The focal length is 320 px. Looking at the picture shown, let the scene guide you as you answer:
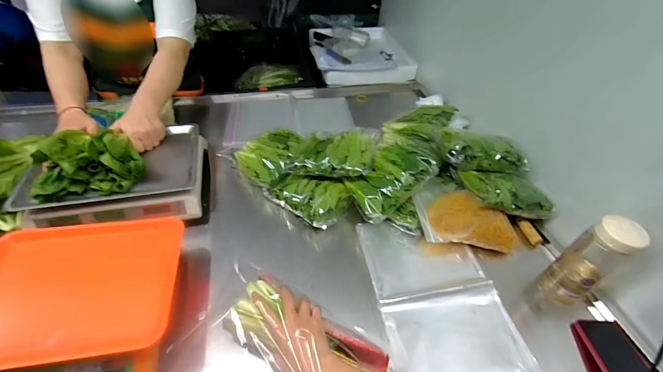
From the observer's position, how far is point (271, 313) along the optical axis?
1.663 ft

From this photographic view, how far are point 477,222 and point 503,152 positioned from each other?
19.1 centimetres

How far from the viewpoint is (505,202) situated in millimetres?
707

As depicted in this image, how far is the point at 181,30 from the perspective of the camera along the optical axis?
0.90 m

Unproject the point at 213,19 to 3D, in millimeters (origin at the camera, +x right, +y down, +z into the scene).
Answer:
(-784, -1108, 2109)

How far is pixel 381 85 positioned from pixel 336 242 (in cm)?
75.4

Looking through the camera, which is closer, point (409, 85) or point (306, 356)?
point (306, 356)

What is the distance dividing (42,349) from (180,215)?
0.30 m

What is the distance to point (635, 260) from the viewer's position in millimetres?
631

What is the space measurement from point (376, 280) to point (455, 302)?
0.531ft

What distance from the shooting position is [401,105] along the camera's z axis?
1275 mm

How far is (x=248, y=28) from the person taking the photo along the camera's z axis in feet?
6.94

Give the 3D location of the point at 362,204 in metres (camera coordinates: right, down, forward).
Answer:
(0.069, 0.041, 0.703)

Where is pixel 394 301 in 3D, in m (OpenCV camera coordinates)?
(0.125, 0.228, 0.624)

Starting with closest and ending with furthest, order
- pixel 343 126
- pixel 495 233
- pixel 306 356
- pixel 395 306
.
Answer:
pixel 306 356 → pixel 395 306 → pixel 495 233 → pixel 343 126

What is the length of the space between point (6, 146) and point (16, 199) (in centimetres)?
29.5

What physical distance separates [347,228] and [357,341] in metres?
0.36

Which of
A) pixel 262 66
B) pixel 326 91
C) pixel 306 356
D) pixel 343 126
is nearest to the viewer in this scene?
pixel 306 356

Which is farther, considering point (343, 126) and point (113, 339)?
point (343, 126)

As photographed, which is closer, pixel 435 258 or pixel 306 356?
pixel 306 356

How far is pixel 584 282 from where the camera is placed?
0.60m

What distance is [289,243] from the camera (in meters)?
0.72

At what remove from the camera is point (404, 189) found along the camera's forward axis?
0.69 metres
